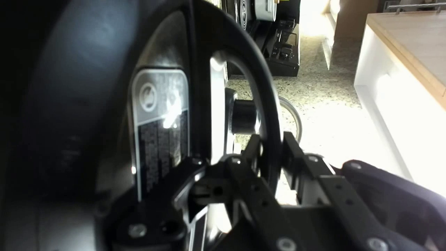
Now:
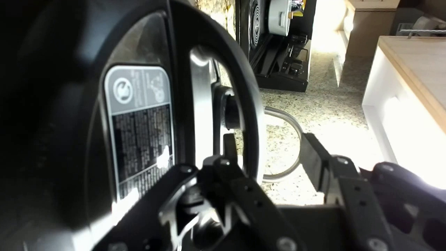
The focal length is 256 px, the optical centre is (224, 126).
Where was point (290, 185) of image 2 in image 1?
hidden
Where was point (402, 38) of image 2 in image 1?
[390, 15]
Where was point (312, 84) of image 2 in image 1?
[303, 68]
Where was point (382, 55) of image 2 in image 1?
[372, 33]
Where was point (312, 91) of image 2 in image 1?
[304, 75]
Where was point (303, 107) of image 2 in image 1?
[296, 91]
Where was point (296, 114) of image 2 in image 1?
[290, 98]
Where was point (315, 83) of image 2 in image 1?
[306, 67]
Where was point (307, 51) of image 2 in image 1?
[295, 35]
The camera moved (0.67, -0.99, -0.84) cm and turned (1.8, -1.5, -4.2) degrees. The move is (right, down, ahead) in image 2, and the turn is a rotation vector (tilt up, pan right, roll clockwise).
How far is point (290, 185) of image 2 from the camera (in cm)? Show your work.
In image 1: hidden, so can't triangulate
Depth ≈ 74.6 cm
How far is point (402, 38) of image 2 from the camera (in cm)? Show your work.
In image 1: (390, 15)
Lens distortion: small
Corrected for the turn = (390, 15) rotated by (-1.8, 1.5, 4.2) degrees = (405, 35)
Disparity in x = 405 − 402 = 3 px, too small to triangulate
Depth ≈ 93.2 cm
